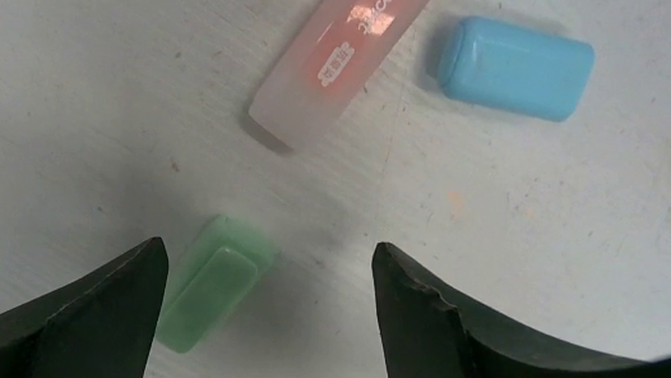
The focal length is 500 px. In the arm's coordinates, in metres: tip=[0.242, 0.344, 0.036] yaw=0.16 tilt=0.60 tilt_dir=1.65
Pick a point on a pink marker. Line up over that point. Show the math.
Pink marker: pixel (374, 7)
Where the gripper would land: (267, 232)
Offset right in the picture ≈ 0.029 m
Offset up in the picture ≈ 0.070 m
Picture right, in the arm's axes = (cos(yaw), sin(yaw)) = (cos(0.16), sin(0.16)) = (0.987, 0.159)
Picture up, in the arm's axes = (-sin(yaw), cos(yaw)) = (-0.159, 0.987)
Move = offset right · picture right + offset up · picture up = 0.029 · (0.987, 0.159) + 0.070 · (-0.159, 0.987) = (0.017, 0.074) m
New position = tip + move = (0.242, 0.344) + (0.017, 0.074) = (0.259, 0.418) m
Length of the move = √(0.017² + 0.074²) = 0.076 m
Lined up before moving (within 0.02 m)? 0.076 ≥ 0.02, so no
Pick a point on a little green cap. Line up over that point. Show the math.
Little green cap: pixel (211, 281)
Where the gripper would land: (267, 232)
Offset right in the picture ≈ -0.017 m
Offset up in the picture ≈ -0.009 m
Picture right, in the arm's axes = (cos(yaw), sin(yaw)) = (cos(0.16), sin(0.16)) = (0.987, 0.159)
Picture up, in the arm's axes = (-sin(yaw), cos(yaw)) = (-0.159, 0.987)
Move = offset right · picture right + offset up · picture up = -0.017 · (0.987, 0.159) + (-0.009) · (-0.159, 0.987) = (-0.015, -0.012) m
New position = tip + move = (0.242, 0.344) + (-0.015, -0.012) = (0.227, 0.332) m
Length of the move = √((-0.015)² + (-0.012)²) = 0.019 m
Lined up before moving (within 0.02 m)? 0.019 < 0.02, so yes
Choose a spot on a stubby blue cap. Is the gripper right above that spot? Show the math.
Stubby blue cap: pixel (516, 67)
Where the gripper would land: (267, 232)
Offset right in the picture ≈ 0.069 m
Offset up in the picture ≈ 0.055 m
Picture right, in the arm's axes = (cos(yaw), sin(yaw)) = (cos(0.16), sin(0.16)) = (0.987, 0.159)
Picture up, in the arm's axes = (-sin(yaw), cos(yaw)) = (-0.159, 0.987)
Move = offset right · picture right + offset up · picture up = 0.069 · (0.987, 0.159) + 0.055 · (-0.159, 0.987) = (0.059, 0.065) m
New position = tip + move = (0.242, 0.344) + (0.059, 0.065) = (0.301, 0.409) m
Length of the move = √(0.059² + 0.065²) = 0.088 m
Lined up (within 0.02 m)? 0.088 ≥ 0.02, so no
